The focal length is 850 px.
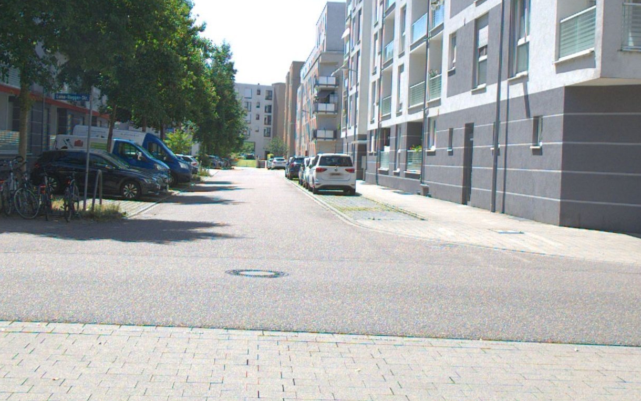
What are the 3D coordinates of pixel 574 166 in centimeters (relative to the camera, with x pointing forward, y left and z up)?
(1982, -585, 74)

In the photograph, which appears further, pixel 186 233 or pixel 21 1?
pixel 21 1

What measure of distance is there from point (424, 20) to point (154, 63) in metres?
12.5

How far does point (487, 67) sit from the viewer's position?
26.4 metres

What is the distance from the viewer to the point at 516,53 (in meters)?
24.1

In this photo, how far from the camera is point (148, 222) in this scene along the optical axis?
19250mm

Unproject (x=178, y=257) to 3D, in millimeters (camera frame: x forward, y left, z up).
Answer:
(11802, 1982, -756)

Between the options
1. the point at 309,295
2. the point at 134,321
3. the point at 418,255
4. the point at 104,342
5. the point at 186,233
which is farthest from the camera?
the point at 186,233

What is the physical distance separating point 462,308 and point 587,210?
1171cm

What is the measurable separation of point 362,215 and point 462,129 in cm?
894

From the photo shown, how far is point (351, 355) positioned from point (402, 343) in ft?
2.00

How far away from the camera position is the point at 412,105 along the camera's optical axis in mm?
38829

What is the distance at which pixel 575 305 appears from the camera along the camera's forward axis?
30.1ft

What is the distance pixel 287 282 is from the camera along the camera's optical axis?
9.61m

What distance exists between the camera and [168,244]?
45.7 ft

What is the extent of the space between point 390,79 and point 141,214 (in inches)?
1104

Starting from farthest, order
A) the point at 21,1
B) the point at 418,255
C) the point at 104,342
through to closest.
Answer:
the point at 21,1, the point at 418,255, the point at 104,342

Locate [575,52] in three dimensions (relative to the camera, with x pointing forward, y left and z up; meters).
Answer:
(19.48, -5.80, 3.23)

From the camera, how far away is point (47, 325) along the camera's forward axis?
7026mm

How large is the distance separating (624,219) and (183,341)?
576 inches

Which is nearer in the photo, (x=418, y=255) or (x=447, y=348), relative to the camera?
(x=447, y=348)

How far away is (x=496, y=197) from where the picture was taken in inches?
972

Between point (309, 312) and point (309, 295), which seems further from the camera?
point (309, 295)
